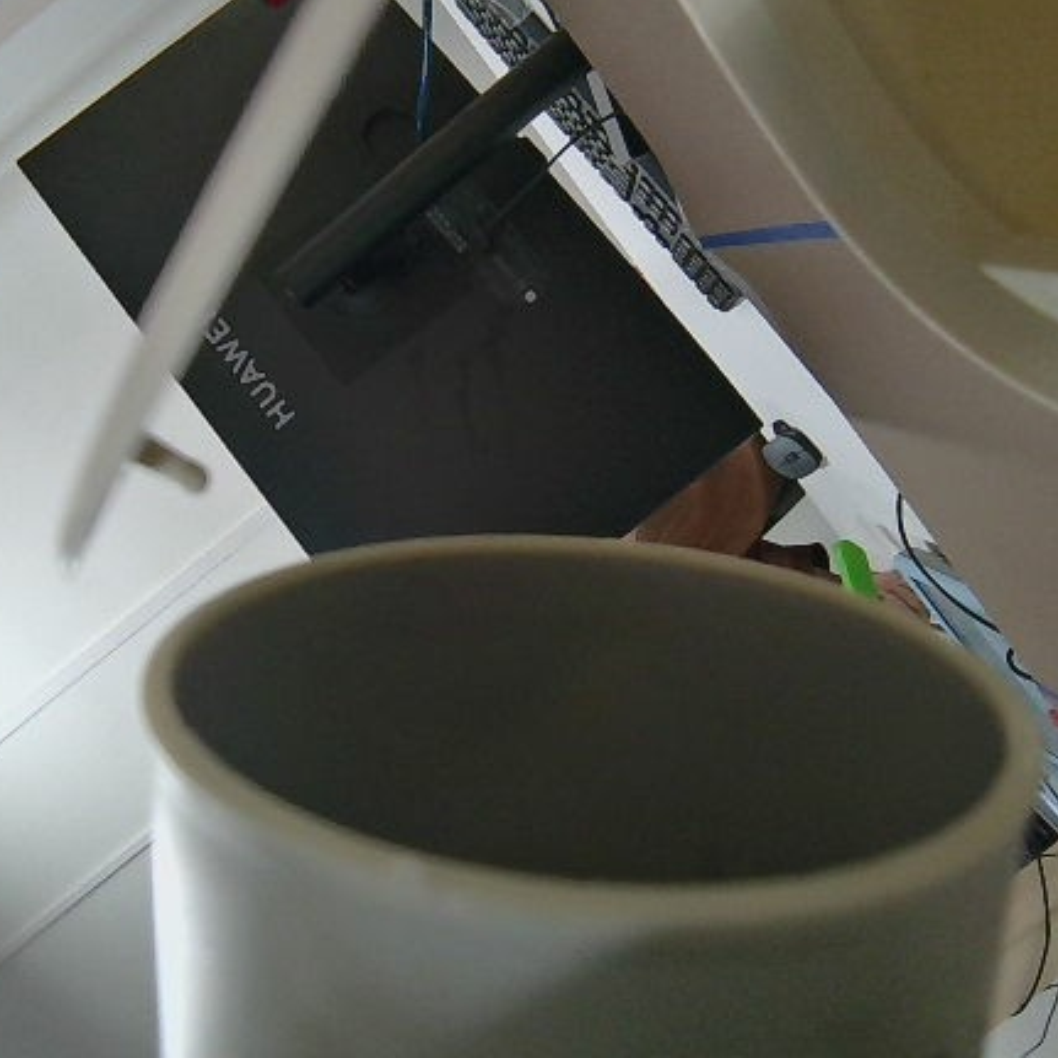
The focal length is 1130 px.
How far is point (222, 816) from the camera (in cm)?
8.6
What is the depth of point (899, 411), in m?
0.658
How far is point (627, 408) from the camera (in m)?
0.818
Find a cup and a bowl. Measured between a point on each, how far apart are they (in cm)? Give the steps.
Cup: pixel (583, 865), depth ~ 14.9 cm
Bowl: pixel (803, 175), depth ~ 18.3 cm
Difference across the image ~ 10.7 cm
Depth difference = 18.3 - 14.9 = 3.4 cm
Distance = sqrt(difference across the image**2 + depth difference**2) = sqrt(10.7**2 + 3.4**2) = 11.2 cm
